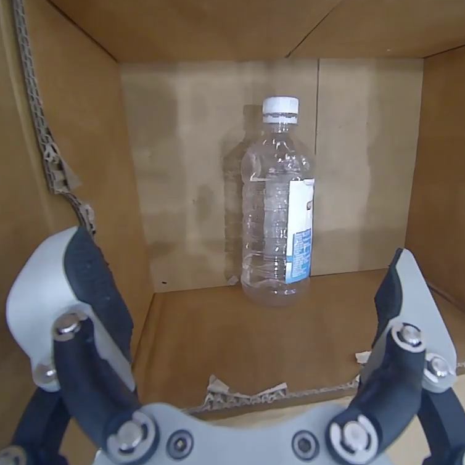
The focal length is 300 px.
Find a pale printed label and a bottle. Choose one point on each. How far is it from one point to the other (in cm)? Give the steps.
Pale printed label: pixel (301, 190), depth ≈ 24.6 cm
Bottle: pixel (277, 169), depth ≈ 24.8 cm
Difference across the image ≈ 2.7 cm
Depth difference = 24.8 - 24.6 = 0.2 cm
Distance = √(difference across the image² + depth difference²) = √(2.7² + 0.2²) = 2.7 cm
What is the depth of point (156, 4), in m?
0.140
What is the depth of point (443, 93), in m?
0.261
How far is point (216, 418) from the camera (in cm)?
17.6
